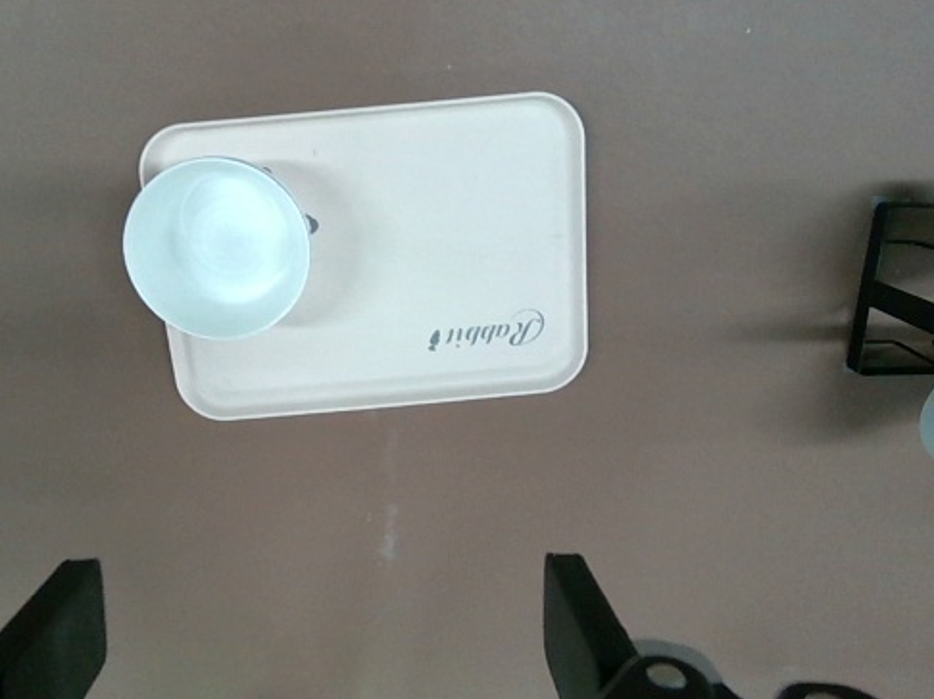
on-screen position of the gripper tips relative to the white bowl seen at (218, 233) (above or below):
below
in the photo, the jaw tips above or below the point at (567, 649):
above
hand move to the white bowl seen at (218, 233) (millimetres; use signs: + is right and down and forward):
(-99, -69, 359)
